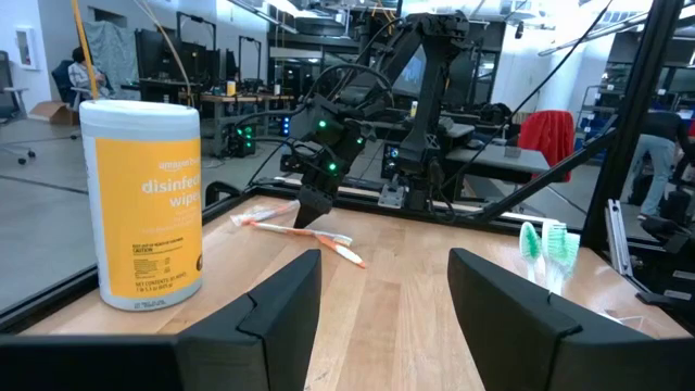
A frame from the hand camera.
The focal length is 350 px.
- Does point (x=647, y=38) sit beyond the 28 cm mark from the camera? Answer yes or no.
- Yes.
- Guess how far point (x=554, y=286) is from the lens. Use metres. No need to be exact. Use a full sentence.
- The range from the camera to point (x=554, y=286) is 0.28 m.
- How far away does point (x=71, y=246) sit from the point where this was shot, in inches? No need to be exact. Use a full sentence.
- The depth of point (x=71, y=246) is 85 in.
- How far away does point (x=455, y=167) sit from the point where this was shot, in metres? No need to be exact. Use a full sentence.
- The distance between the lens and point (x=455, y=167) is 1.29 m.
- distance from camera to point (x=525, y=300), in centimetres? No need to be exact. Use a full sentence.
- The distance between the lens and point (x=525, y=300) is 7 cm.
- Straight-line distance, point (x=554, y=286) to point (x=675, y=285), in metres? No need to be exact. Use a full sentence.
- The straight-line distance between point (x=554, y=286) and point (x=675, y=285) is 0.64 m.
